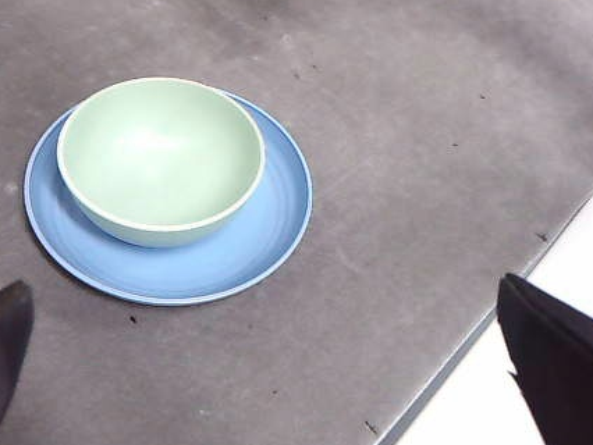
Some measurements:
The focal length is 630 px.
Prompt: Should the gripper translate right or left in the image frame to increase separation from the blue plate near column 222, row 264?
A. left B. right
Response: B. right

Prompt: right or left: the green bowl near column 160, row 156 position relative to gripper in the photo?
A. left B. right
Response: A. left

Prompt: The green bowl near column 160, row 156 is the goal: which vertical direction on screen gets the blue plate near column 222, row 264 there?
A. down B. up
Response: B. up

